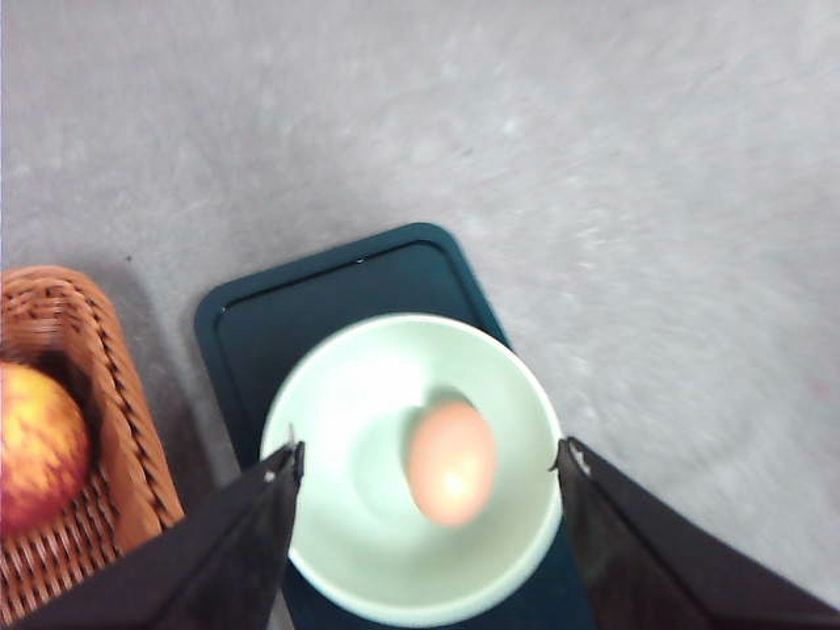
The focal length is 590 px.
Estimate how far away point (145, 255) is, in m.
0.354
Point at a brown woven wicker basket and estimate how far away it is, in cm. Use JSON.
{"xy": [62, 331], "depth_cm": 28.6}
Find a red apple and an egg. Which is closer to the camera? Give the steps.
Red apple: at (45, 453), depth ≈ 24.3 cm
Egg: at (450, 466), depth ≈ 32.1 cm
Comparison: 24.3 < 32.1
Closer: red apple
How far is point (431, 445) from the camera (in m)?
0.325
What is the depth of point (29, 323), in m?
0.284
